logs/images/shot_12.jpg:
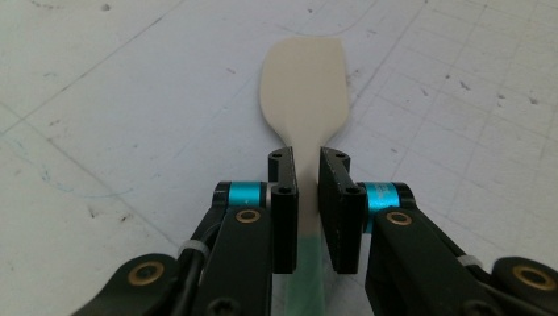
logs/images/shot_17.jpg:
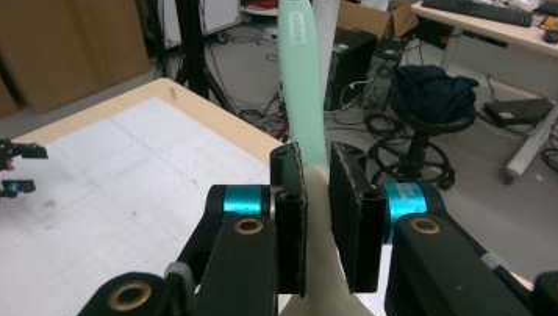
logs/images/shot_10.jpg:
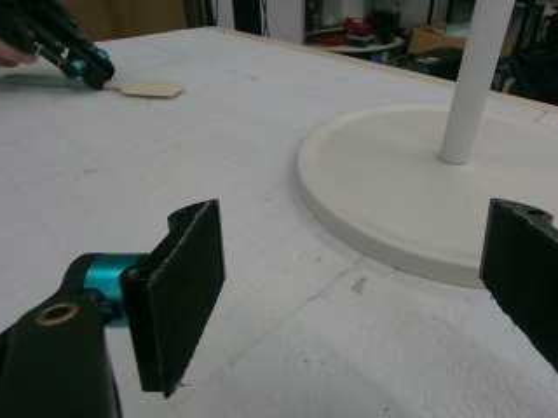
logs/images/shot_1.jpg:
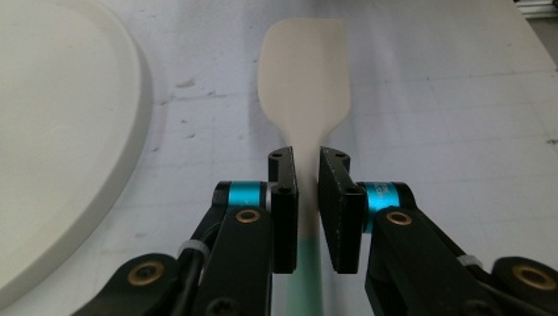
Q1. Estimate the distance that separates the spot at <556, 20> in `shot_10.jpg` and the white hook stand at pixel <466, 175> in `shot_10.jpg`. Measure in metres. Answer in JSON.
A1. {"result_m": 2.846}

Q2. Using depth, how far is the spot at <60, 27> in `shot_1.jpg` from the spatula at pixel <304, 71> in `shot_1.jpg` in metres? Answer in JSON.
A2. {"result_m": 0.151}

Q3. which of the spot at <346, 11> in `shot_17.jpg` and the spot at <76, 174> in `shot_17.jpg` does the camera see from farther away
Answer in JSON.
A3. {"result": "spot at <346, 11> in `shot_17.jpg`"}

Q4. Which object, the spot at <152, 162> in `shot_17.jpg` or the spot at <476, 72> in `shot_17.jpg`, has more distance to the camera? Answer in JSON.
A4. {"result": "spot at <476, 72> in `shot_17.jpg`"}

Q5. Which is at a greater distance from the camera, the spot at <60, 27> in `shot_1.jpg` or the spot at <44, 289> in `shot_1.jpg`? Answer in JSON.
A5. {"result": "spot at <60, 27> in `shot_1.jpg`"}

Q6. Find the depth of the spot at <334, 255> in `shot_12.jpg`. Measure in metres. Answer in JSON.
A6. {"result_m": 0.078}

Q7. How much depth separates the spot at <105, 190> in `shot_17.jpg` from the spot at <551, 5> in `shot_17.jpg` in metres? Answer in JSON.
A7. {"result_m": 0.785}

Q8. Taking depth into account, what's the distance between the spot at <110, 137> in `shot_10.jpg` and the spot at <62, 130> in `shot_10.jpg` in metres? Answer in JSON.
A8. {"result_m": 0.048}

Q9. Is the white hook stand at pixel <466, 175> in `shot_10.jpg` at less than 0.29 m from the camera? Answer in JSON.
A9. {"result": true}

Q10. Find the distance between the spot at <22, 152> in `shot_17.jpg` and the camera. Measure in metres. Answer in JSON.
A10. {"result_m": 0.568}

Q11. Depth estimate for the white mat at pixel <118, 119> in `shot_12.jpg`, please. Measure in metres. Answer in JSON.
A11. {"result_m": 0.138}

